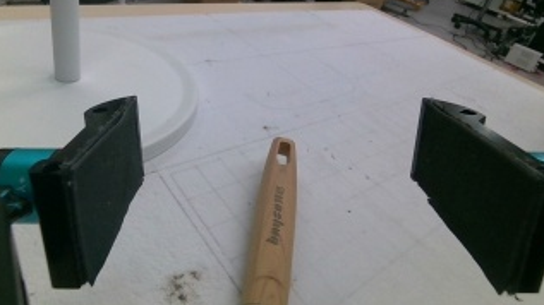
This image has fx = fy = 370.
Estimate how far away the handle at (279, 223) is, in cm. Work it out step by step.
Actual span: about 2.1 cm
Opposite edges: (255, 220), (294, 226)
Span in the image = sqrt((294 - 255)^2 + (226 - 220)^2) = 39 px
Distance from the camera = focal length * actual span / span in the image = 370 * 2.1 / 39 = 19.9 cm
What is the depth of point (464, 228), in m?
0.081
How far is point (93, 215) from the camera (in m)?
0.072
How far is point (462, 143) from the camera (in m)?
0.082
